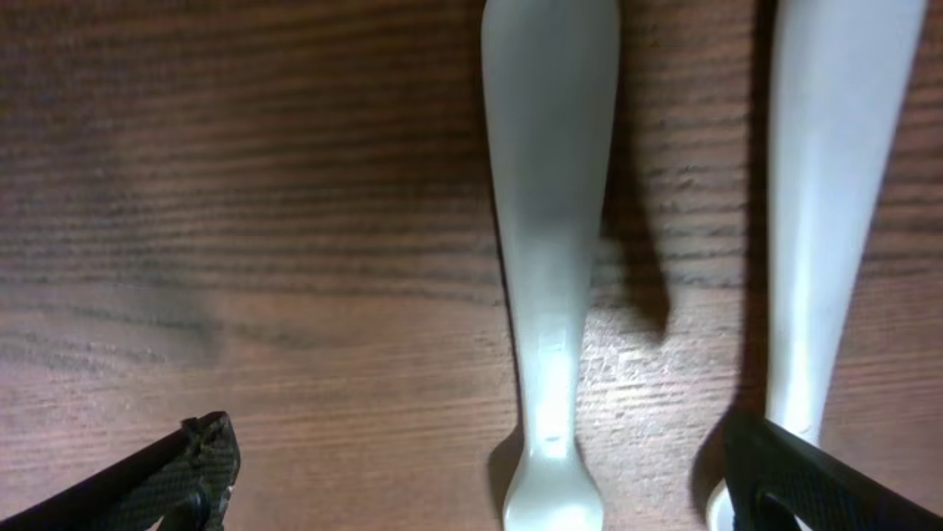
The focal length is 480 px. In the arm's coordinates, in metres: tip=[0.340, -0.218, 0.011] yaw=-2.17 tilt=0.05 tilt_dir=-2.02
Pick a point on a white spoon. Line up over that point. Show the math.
White spoon: at (846, 39)
Going straight down, the gripper lands at: (462, 378)
Gap right in the image: about 0.060 m
Gap up in the image: about 0.073 m
Image right, in the arm's axes = (cos(yaw), sin(yaw)) = (cos(-2.17), sin(-2.17)) = (-0.564, -0.826)
Image up, in the arm's axes = (-sin(yaw), cos(yaw)) = (0.826, -0.564)
Move = gap right * image right + gap up * image up = 0.060 * (-0.564, -0.826) + 0.073 * (0.826, -0.564) = (0.026, -0.091) m
New position = tip + move = (0.340, -0.218) + (0.026, -0.091) = (0.366, -0.309) m
Length of the move = sqrt(0.026^2 + (-0.091)^2) = 0.095 m
Lined up before the move (within 0.02 m)? 0.095 >= 0.02, so no
